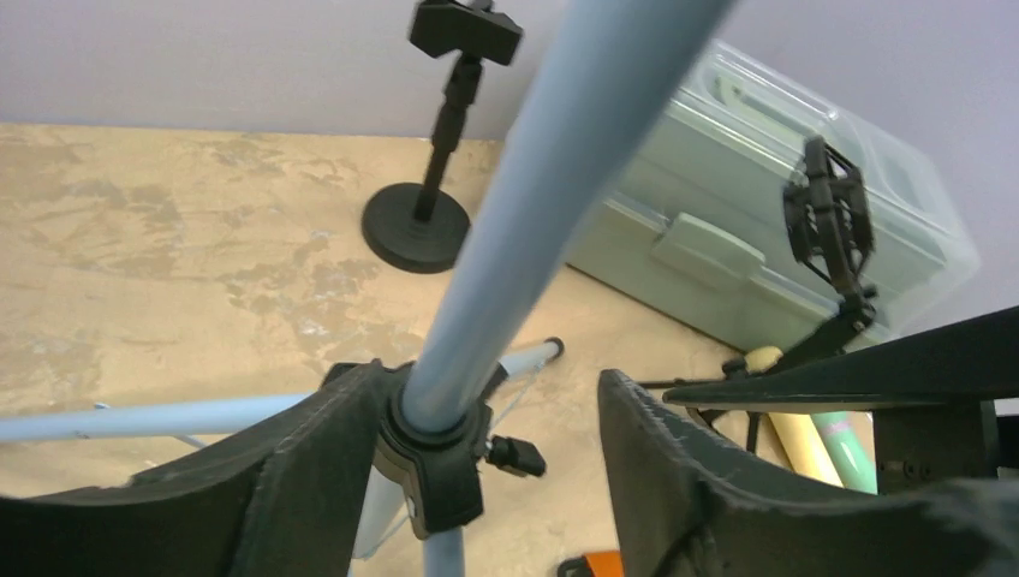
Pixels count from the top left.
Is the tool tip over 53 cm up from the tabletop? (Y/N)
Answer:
N
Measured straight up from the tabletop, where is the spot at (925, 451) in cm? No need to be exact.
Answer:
28 cm
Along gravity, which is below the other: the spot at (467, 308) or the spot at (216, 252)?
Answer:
the spot at (216, 252)
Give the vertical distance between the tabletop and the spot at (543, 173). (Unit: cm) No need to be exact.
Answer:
33 cm
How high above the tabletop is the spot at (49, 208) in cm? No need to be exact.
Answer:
0 cm
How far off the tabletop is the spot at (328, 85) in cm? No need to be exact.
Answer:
5 cm
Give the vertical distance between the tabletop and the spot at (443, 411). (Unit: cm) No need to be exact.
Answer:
25 cm
